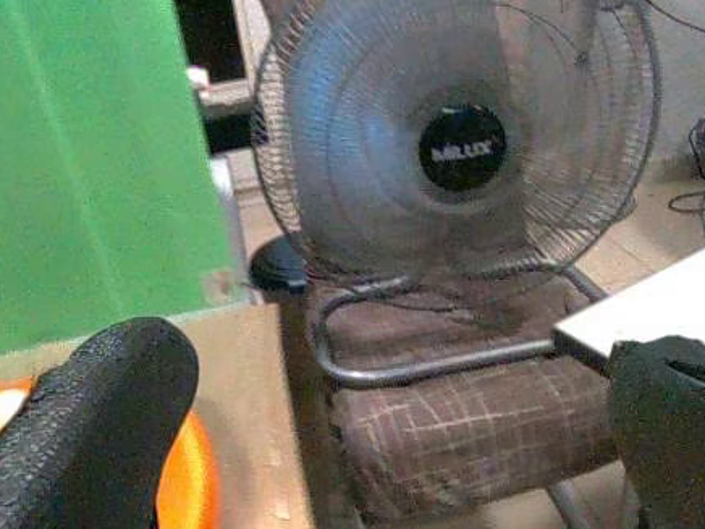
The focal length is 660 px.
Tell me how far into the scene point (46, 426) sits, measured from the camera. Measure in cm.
It's about 6.7 centimeters away.
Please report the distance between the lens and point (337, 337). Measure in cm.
Depth: 88.5 centimeters.
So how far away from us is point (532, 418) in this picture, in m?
0.735 meters from the camera.
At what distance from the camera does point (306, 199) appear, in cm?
78.7 centimeters or so.
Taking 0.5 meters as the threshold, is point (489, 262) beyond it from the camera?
Yes.
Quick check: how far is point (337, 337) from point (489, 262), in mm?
Around 222 millimeters, point to point.
